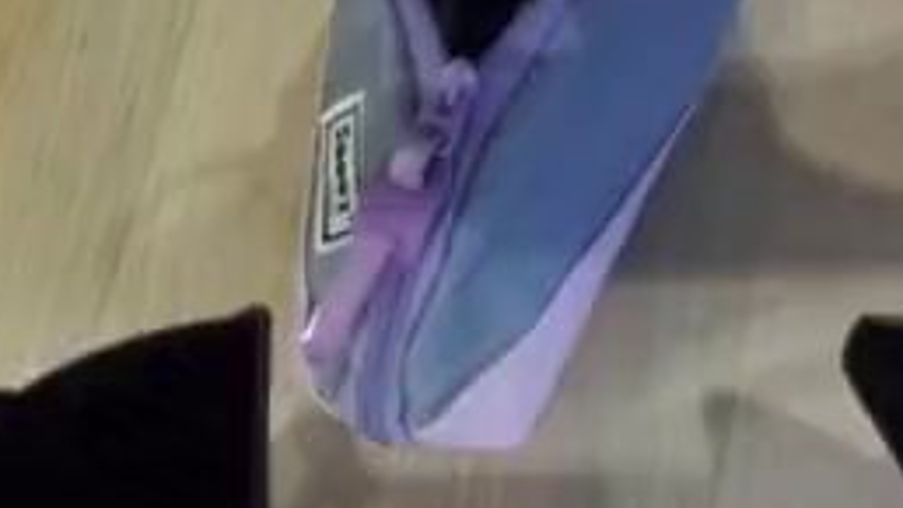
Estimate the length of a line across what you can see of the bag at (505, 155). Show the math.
Actual size ≈ 8.9 cm
Opposite edges: (315, 134), (656, 173)
Size in the image = √((656 - 315)² + (173 - 134)²) = 343 px
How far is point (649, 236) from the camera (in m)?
0.365
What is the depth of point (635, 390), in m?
0.355
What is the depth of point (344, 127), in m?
0.313
